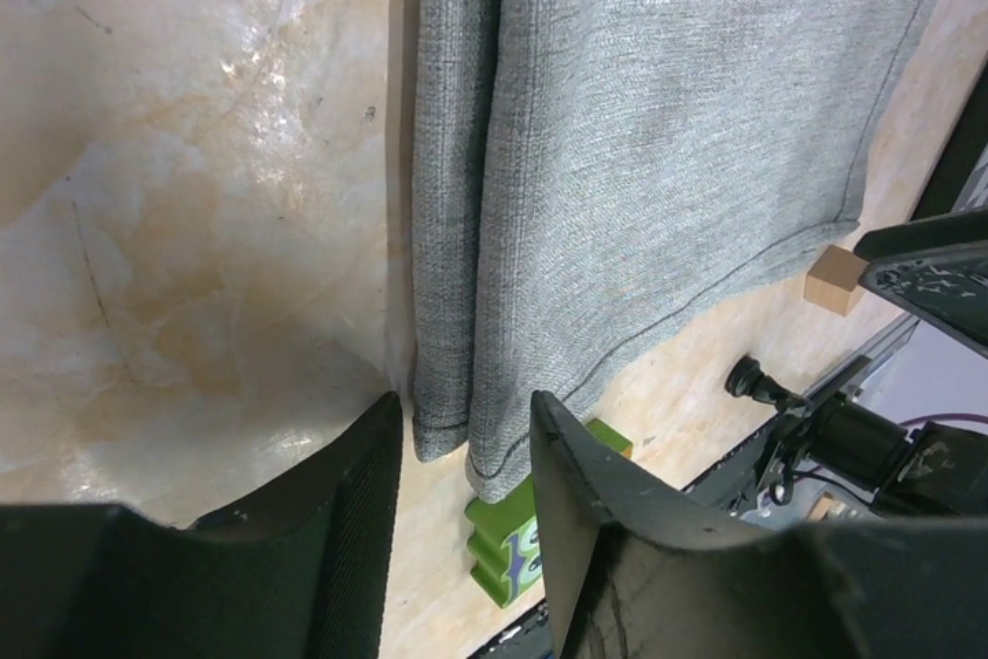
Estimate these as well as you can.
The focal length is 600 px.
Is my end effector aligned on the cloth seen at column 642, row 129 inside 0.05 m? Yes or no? no
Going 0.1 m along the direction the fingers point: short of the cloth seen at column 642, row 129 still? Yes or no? no
